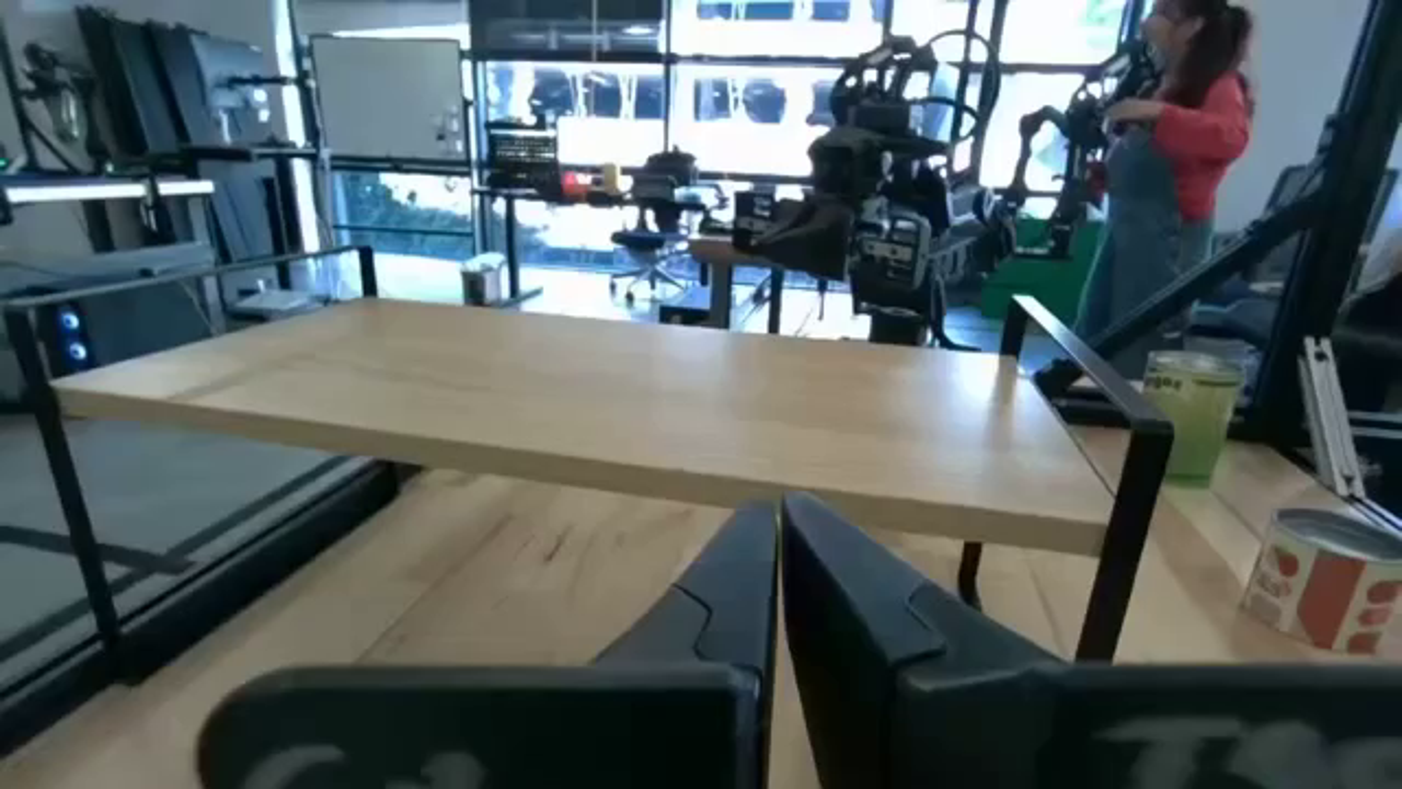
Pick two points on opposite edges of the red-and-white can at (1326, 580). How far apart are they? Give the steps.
Actual size ≈ 7.5 cm
Opposite edges: (1300, 638), (1355, 519)
Size in pixels = √((1355 − 1300)² + (638 − 519)²) = 131 px
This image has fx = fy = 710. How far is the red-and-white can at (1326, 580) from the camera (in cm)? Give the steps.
Distance from the camera = focal length × actual size / size in pixels = 710 × 7.5 / 131 = 40.6 cm
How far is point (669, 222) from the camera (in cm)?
353.9
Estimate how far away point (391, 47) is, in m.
3.55
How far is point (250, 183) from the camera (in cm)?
347.4
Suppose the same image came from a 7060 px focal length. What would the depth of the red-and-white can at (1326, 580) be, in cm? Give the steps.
Distance from the camera = focal length × actual size / size in pixels = 7060 × 7.5 / 131 = 404.2 cm
